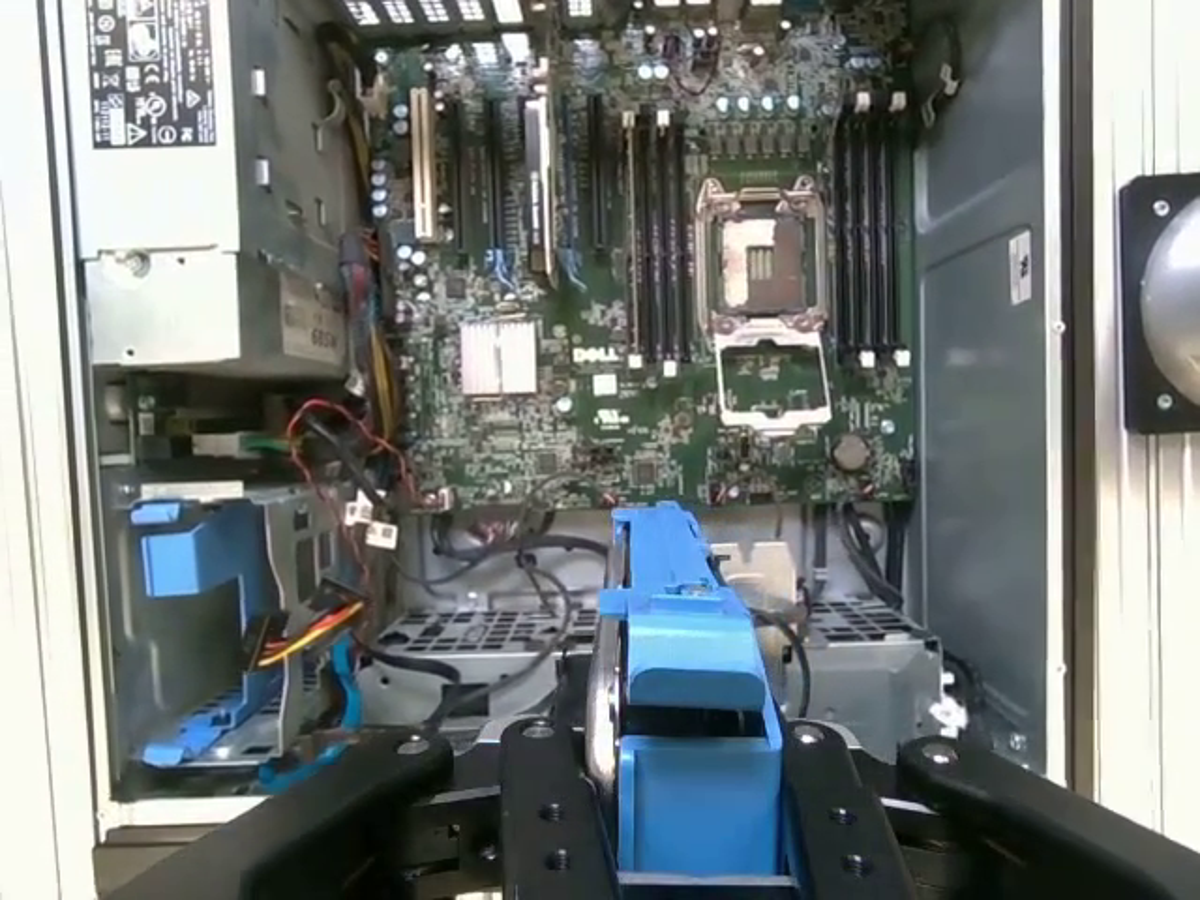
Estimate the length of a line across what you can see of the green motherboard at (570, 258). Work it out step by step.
True size ≈ 31.3 cm
Edge pixels: (384, 262), (909, 253)
Apparent size = √((909 - 384)² + (262 - 253)²) = 525 px
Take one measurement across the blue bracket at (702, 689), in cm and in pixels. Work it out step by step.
True size ≈ 2.0 cm
Edge pixels: (625, 695), (767, 685)
Apparent size = √((767 - 625)² + (695 - 685)²) = 142 px
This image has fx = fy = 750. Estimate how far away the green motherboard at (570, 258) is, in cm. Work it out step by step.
Distance = focal length · true size / apparent size = 750 · 31.3 / 525 = 44.7 cm
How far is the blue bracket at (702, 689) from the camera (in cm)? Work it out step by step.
Distance = focal length · true size / apparent size = 750 · 2.0 / 142 = 10.6 cm
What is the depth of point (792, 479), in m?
0.452
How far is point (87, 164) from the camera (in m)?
0.297
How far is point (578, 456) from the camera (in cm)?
45.0
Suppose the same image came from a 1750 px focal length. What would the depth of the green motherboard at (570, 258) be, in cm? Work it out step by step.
Distance = focal length · true size / apparent size = 1750 · 31.3 / 525 = 104.3 cm
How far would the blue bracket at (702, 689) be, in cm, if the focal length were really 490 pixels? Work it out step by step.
Distance = focal length · true size / apparent size = 490 · 2.0 / 142 = 6.9 cm
